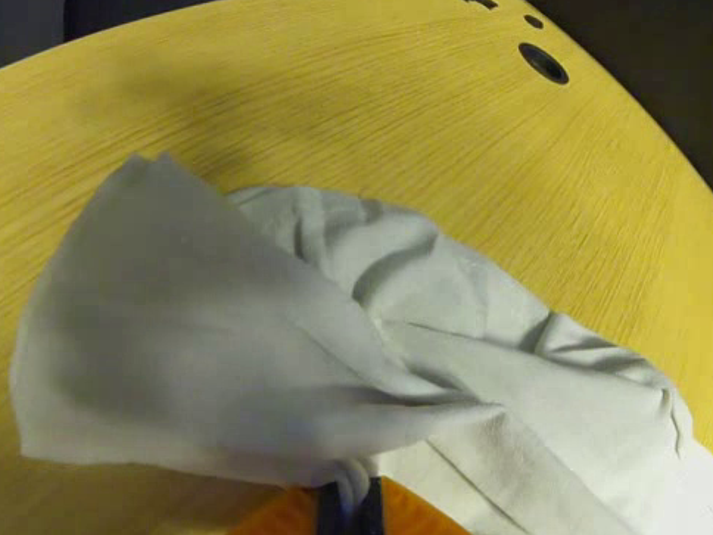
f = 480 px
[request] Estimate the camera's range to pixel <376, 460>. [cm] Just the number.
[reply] 13.4
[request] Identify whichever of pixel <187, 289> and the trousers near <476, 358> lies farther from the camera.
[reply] trousers near <476, 358>
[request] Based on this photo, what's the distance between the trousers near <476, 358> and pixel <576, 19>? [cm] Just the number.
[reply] 45.6
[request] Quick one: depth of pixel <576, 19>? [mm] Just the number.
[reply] 398
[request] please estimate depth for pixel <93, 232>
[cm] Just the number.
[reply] 13.5
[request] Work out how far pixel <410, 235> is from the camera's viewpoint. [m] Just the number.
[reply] 0.174
